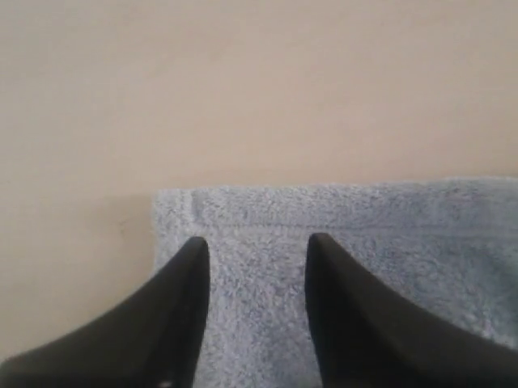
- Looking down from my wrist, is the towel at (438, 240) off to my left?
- No.
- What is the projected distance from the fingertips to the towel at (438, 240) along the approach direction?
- 3.6 cm.
